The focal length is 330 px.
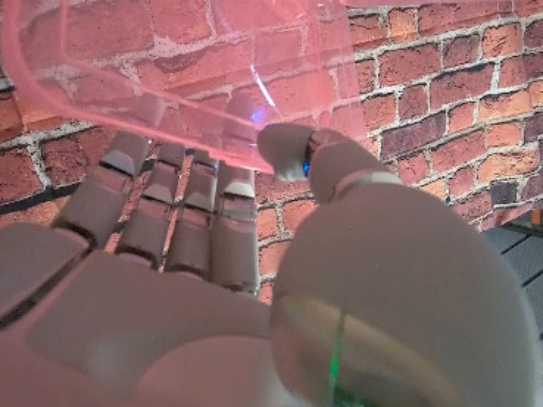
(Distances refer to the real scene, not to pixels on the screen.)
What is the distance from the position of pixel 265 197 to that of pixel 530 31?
2.391ft

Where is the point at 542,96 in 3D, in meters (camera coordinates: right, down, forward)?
(0.634, -0.238, 0.862)

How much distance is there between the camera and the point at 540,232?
1830mm

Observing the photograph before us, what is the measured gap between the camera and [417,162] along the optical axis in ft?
2.392

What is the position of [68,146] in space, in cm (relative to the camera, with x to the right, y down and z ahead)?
(-26.6, -6.9, 39.5)

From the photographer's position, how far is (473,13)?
715 millimetres

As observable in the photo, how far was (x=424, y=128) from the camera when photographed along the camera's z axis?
2.361ft

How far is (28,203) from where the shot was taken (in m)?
0.384

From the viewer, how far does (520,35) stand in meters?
0.800

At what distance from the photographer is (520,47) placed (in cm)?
80.3

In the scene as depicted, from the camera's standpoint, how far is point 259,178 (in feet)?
1.867

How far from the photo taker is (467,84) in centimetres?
75.5

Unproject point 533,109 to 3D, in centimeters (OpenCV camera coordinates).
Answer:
(60.9, -20.7, 85.5)

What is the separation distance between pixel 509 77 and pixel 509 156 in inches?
6.63

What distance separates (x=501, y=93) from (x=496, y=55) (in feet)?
0.264
